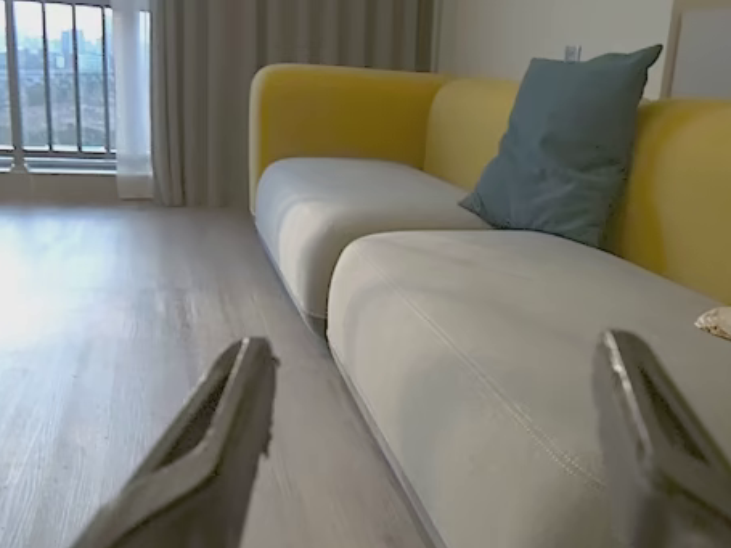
(1) the depth at the surface at (420, 407) in m? Format: JSON
Solution: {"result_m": 1.07}
(2) Give me the depth of the surface at (163, 285). Report lengths in m. Format: JSON
Solution: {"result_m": 2.41}
(3) How far is the surface at (293, 105) from me, looking through this camera in m? Format: JSON
Solution: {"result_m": 2.87}
(4) How far into the scene is the surface at (424, 288), counting from the camera in m? Format: JSON
Solution: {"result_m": 1.27}
(5) camera to the surface at (76, 16) distance pls
Report lengths in m. Format: JSON
Solution: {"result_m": 3.54}
(6) Nearer to camera: the surface at (227, 122), or the surface at (693, 233)? Format: JSON
Solution: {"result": "surface at (693, 233)"}
(7) Please determine how far apart the surface at (163, 285) and the surface at (227, 122) are. Report lengths in m. Format: JSON
Solution: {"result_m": 1.46}
